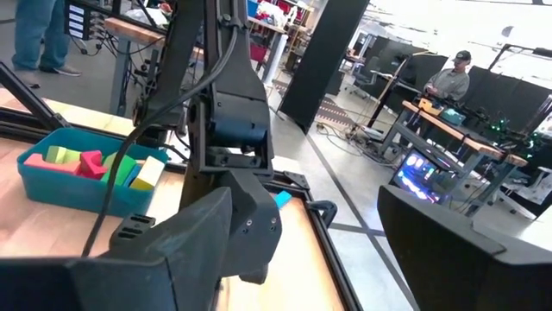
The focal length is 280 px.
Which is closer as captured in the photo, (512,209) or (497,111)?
(497,111)

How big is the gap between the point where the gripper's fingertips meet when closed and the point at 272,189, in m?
0.563

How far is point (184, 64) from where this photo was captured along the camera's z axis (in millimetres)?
463

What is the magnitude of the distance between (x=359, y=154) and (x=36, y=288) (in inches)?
151.60

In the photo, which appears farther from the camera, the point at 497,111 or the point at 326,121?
the point at 326,121

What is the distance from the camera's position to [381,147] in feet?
12.588

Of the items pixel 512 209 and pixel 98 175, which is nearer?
pixel 98 175

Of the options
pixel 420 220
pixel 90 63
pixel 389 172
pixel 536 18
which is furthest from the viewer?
pixel 536 18

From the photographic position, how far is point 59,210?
0.415 meters

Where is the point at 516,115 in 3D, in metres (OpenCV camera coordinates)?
(2.678, -0.417, 3.060)

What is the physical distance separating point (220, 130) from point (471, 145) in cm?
307.7

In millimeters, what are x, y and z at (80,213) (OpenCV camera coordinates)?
(-297, 93, 424)

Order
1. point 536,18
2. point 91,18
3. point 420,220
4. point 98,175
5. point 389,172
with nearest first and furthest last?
point 420,220 → point 98,175 → point 91,18 → point 389,172 → point 536,18

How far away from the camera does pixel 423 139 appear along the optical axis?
130.30 inches

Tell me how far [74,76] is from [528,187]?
541.9cm

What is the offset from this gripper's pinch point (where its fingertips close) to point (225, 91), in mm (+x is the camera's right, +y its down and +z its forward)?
(-57, -77, 156)

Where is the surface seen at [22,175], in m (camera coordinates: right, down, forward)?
(-0.355, 0.032, 0.389)

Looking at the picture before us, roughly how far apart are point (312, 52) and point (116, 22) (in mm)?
2272

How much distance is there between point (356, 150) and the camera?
3.807m

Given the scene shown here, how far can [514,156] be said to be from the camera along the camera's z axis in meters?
2.764

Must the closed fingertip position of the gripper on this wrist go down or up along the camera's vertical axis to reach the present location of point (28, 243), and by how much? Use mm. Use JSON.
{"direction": "down", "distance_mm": 98}

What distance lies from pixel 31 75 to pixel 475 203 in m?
4.567

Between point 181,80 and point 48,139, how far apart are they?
22.9 centimetres

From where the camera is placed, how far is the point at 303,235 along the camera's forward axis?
0.571 m

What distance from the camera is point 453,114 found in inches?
119.83

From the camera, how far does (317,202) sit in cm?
64.2

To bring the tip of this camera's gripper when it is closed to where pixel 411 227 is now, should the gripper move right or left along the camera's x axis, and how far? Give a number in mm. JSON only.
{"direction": "right", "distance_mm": 30}
